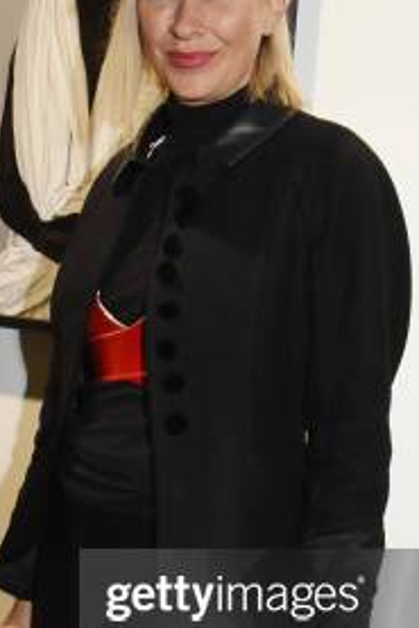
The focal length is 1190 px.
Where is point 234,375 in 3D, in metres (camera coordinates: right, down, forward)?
(0.03, 0.06, 1.21)

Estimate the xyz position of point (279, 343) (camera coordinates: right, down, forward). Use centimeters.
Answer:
(7, 3, 122)

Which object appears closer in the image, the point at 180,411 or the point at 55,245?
the point at 180,411

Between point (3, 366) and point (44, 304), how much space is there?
0.15 m

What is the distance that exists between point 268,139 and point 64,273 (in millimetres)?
299

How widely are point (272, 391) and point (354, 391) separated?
3.5 inches

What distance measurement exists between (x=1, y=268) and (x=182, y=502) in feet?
2.43

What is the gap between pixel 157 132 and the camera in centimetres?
137

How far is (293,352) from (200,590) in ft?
0.87

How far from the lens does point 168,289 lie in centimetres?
123

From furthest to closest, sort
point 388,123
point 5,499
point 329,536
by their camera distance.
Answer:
point 5,499
point 388,123
point 329,536

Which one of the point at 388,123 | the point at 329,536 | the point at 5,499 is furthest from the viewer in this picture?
the point at 5,499

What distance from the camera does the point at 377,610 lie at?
1.62 m

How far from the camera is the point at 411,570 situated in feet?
5.27

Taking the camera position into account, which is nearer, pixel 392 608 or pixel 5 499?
pixel 392 608

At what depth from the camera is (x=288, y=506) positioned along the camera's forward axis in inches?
49.0

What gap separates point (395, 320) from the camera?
123 centimetres

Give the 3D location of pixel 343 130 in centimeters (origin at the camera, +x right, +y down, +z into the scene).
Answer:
(14, -19, 126)

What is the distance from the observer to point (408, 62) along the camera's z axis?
1.57m

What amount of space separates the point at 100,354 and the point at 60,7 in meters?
0.68

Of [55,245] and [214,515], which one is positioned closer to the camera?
[214,515]

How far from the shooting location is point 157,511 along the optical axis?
48.1 inches

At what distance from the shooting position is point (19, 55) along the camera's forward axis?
180 centimetres
